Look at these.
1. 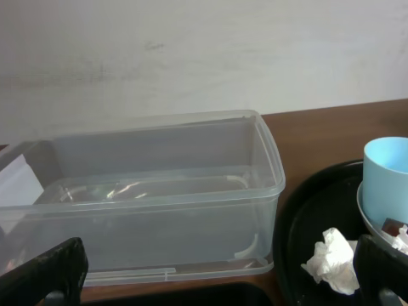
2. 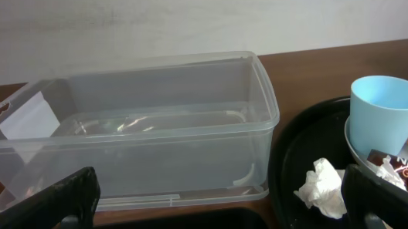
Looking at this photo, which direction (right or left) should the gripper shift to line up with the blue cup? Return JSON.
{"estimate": "right"}
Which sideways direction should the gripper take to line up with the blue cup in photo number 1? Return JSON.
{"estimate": "right"}
